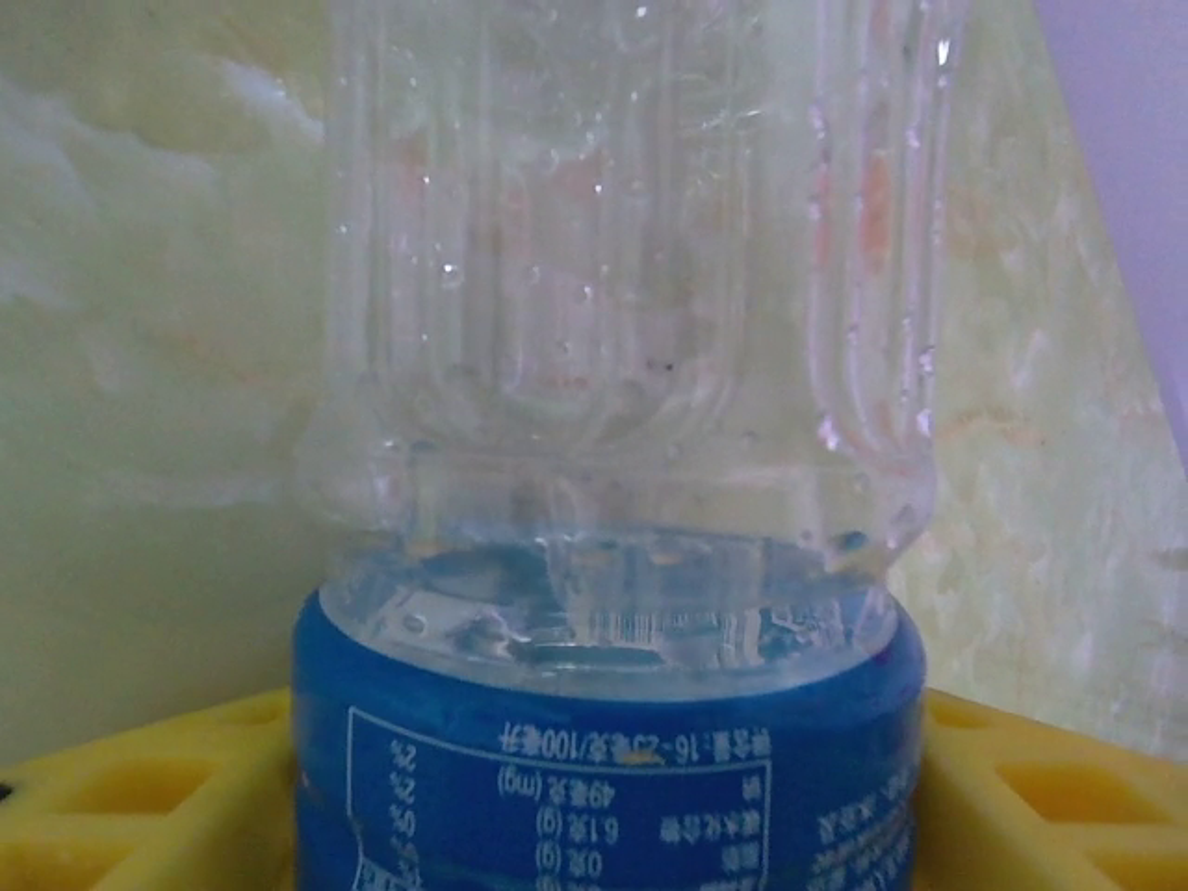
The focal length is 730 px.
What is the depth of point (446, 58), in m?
0.100
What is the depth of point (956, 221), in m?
0.186
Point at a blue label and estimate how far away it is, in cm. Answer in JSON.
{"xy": [442, 784], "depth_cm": 5.8}
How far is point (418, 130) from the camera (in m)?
0.098
